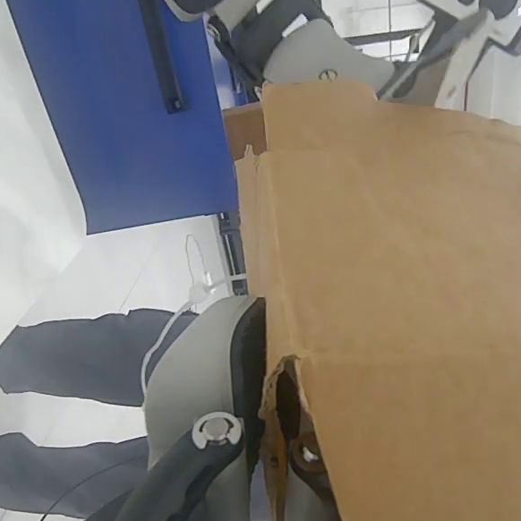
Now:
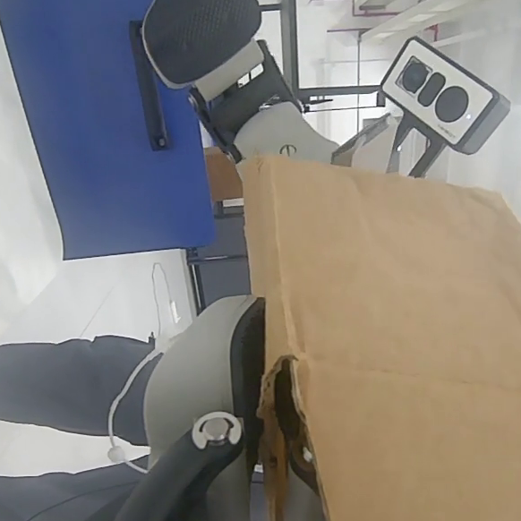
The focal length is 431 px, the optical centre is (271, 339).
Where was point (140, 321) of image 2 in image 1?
[176, 293]
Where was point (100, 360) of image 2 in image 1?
[136, 333]
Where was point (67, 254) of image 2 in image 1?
[91, 227]
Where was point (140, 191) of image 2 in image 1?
[158, 157]
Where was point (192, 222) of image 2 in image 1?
[213, 187]
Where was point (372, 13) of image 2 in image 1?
out of view
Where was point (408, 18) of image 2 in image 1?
out of view
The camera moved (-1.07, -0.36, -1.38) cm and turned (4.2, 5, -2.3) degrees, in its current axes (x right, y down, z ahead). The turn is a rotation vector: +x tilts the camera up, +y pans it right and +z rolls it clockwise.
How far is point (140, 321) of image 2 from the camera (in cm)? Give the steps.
Same point in image 1: (176, 293)
Lens distortion: small
Corrected for the turn = (176, 293) rotated by (-4.2, -5, 2.3) degrees = (138, 319)
Disparity in x = 138 − 140 = -2 px, too small to triangulate
Depth by eye ≈ 298.0 cm
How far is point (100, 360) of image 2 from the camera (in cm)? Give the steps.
Same point in image 1: (136, 333)
Lens distortion: small
Corrected for the turn = (136, 333) rotated by (-4.2, -5, 2.3) degrees = (93, 359)
Disparity in x = 93 − 100 = -7 px, too small to triangulate
Depth by eye ≈ 89.7 cm
